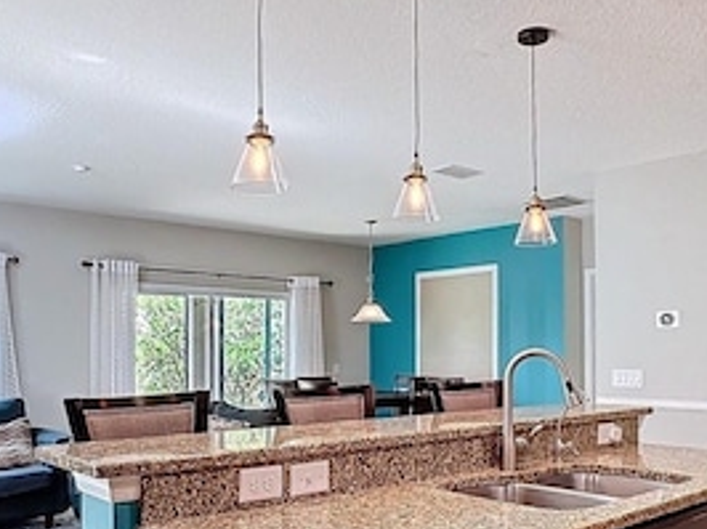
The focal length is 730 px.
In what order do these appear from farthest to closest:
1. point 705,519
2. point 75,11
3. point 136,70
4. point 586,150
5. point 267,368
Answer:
point 267,368 → point 586,150 → point 136,70 → point 75,11 → point 705,519

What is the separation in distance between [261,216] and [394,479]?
5082 mm

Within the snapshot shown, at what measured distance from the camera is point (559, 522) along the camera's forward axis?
1.62 metres

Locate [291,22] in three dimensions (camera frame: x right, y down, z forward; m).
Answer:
(-0.25, -0.91, 2.96)

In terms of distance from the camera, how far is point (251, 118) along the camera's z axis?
409 cm

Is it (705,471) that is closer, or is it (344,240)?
(705,471)

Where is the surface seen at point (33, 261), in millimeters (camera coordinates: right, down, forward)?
(-2718, 5, 6164)

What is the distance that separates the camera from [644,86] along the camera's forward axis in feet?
12.1

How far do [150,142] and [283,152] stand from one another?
0.82 meters

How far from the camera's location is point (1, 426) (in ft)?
17.0

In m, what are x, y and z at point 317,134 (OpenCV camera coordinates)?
(-0.22, -0.73, 4.40)

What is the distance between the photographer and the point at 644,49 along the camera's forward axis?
10.8ft

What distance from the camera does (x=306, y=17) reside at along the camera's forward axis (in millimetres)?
2917

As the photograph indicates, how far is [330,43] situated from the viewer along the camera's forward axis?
316 centimetres

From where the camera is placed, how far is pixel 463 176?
18.0ft

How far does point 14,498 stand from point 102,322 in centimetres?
195

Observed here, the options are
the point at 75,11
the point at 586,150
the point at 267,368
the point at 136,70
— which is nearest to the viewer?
the point at 75,11

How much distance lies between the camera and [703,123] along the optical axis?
426cm

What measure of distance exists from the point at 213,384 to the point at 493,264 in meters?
3.08

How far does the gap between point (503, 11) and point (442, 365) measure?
17.9ft

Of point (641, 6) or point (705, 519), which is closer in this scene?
point (705, 519)

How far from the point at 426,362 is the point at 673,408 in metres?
3.69

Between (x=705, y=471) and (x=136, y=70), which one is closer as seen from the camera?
(x=705, y=471)
